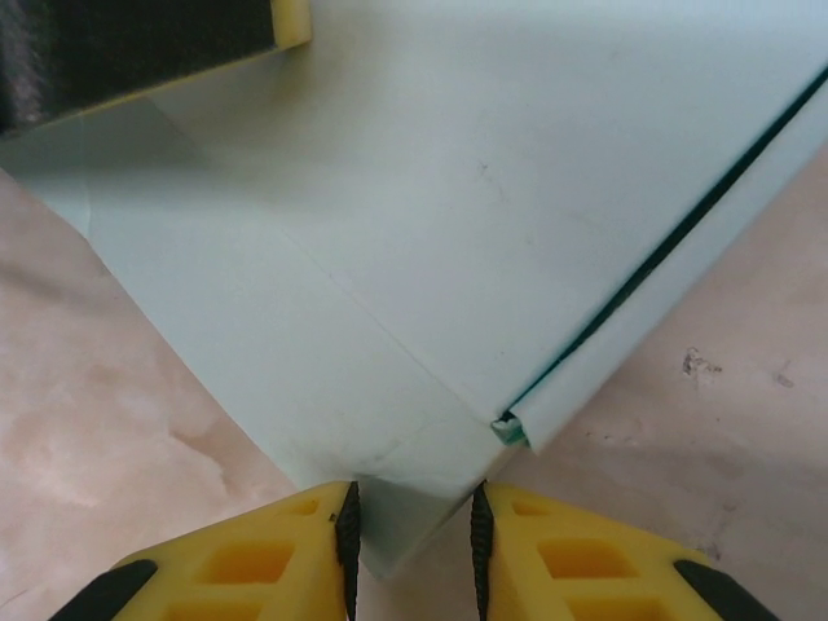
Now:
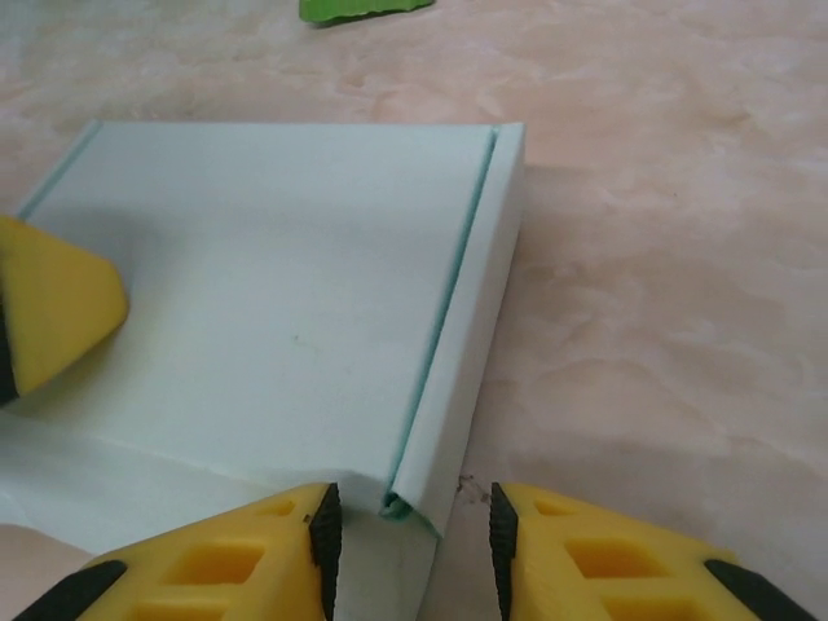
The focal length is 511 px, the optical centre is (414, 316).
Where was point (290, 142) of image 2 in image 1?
out of view
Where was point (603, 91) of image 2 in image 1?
out of view
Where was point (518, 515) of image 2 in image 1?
on the gripper
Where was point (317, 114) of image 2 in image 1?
out of view
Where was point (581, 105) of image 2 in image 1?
out of view
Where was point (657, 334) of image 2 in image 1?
out of view
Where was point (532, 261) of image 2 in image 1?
out of view
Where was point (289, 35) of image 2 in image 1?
out of view
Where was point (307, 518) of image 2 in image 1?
on the gripper
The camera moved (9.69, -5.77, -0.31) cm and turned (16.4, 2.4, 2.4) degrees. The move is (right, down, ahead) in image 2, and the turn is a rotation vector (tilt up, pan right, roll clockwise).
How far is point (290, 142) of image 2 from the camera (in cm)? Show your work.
Same point in image 1: out of view, so can't triangulate
Estimated depth ≈ 14.9 cm
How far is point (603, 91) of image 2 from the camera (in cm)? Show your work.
Same point in image 1: out of view, so can't triangulate
Estimated depth ≈ 19.5 cm
